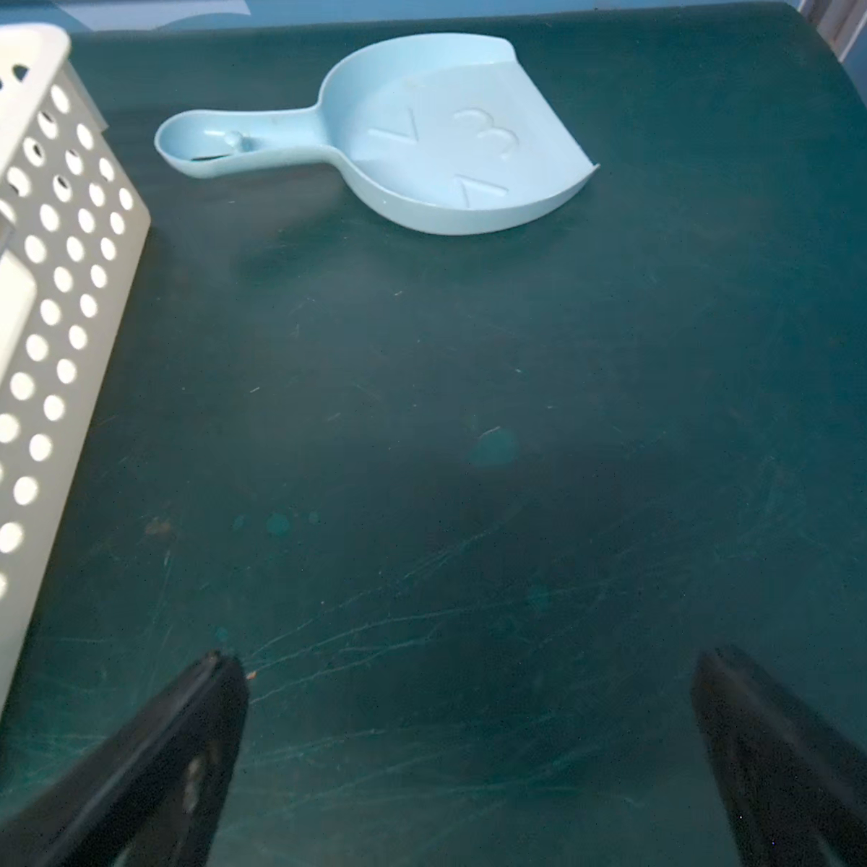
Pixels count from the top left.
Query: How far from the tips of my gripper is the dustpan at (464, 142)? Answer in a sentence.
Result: The dustpan at (464, 142) is located 25.7 cm from the end effector's fingertips.
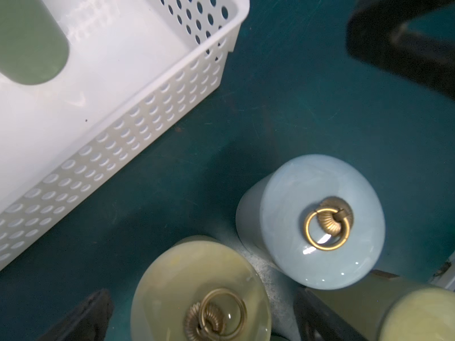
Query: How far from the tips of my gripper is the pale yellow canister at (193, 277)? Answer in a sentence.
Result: The pale yellow canister at (193, 277) is located 1.0 cm from the end effector's fingertips.
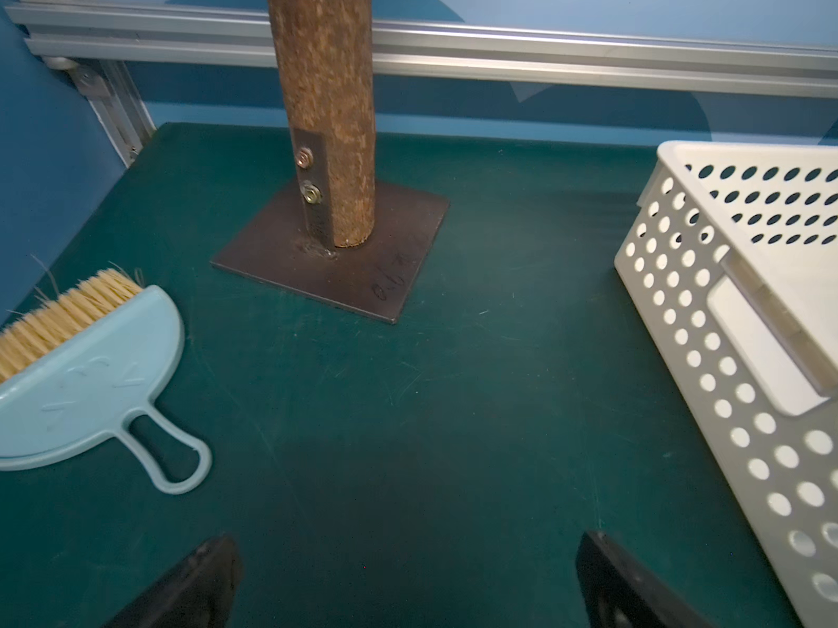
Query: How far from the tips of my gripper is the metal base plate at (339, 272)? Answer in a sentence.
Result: The metal base plate at (339, 272) is located 18.6 cm from the end effector's fingertips.
